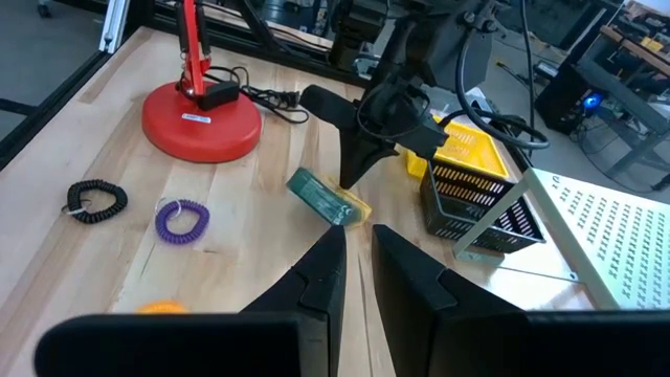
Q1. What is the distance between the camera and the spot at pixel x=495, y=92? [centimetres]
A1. around 324.1 cm

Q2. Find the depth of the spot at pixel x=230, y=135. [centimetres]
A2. around 42.7 cm

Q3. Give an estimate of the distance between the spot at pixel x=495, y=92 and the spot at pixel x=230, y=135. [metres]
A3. around 3.383 m

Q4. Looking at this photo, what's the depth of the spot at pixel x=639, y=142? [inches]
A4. around 104.7 in

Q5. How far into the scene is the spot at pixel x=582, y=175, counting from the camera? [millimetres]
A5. around 2649 mm

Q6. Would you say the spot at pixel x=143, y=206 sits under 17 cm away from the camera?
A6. nope

